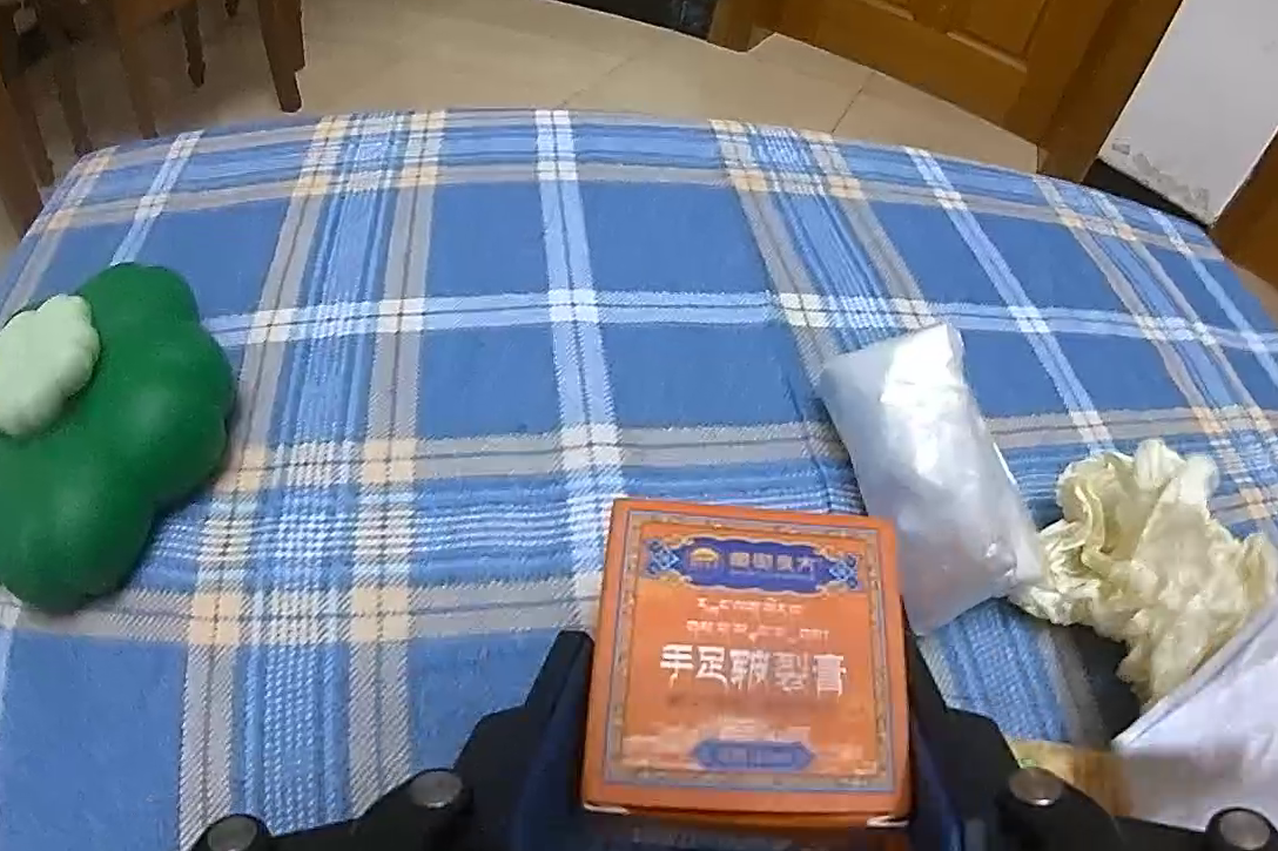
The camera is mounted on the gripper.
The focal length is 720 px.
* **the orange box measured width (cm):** 4.3
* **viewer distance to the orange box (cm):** 9.9
